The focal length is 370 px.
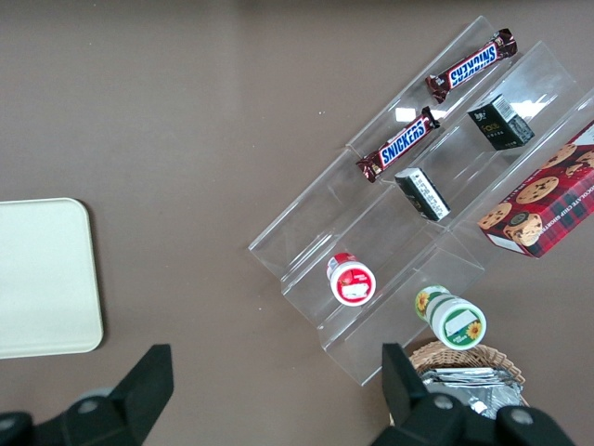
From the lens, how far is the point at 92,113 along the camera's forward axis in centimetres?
57.0

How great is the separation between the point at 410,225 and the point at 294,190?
0.652ft

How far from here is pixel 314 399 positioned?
640 mm

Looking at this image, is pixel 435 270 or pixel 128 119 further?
pixel 128 119

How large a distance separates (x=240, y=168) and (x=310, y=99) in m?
0.15

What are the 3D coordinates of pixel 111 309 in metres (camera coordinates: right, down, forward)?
(-0.314, 0.148, 0.610)

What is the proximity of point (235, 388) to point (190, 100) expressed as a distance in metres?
0.48

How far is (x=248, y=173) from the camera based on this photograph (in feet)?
1.94

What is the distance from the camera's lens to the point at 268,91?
0.58 meters

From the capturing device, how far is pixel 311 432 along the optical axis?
0.65 metres

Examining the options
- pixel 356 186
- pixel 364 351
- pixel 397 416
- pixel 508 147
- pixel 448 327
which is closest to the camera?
pixel 397 416

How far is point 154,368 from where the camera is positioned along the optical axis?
123 mm

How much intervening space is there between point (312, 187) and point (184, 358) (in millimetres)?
362

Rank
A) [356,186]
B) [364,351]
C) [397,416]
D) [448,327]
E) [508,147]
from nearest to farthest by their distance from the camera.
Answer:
[397,416] → [448,327] → [508,147] → [364,351] → [356,186]

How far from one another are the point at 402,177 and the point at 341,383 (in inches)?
15.06

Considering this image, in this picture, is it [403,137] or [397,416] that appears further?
[403,137]

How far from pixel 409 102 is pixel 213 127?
0.31 m

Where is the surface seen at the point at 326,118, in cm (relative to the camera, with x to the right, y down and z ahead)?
(3.7, -16.2, 58.5)

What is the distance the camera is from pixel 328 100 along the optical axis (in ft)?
1.91

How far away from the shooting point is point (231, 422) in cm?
64.0

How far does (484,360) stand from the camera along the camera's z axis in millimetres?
599

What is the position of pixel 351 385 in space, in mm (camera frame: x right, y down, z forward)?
(84, 286, 640)

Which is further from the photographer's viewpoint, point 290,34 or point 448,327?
point 290,34
